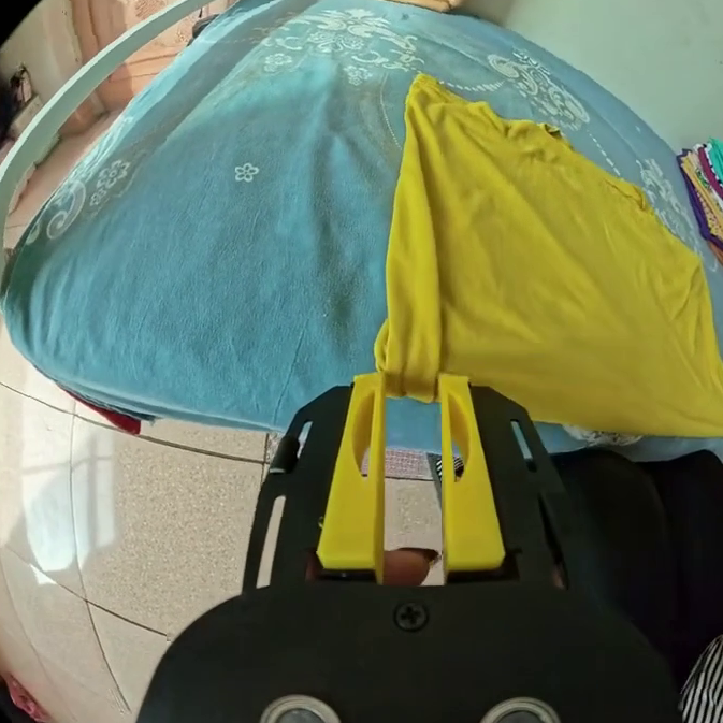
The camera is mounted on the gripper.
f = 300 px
From the camera, how far is pixel (390, 190)? In centimetres, please. approximately 27.4 centimeters
Estimate how far from the lens pixel (533, 327) is. In centimetres, please. approximately 24.1 centimeters
is pixel (641, 169) more distant from the lens than pixel (463, 333) yep
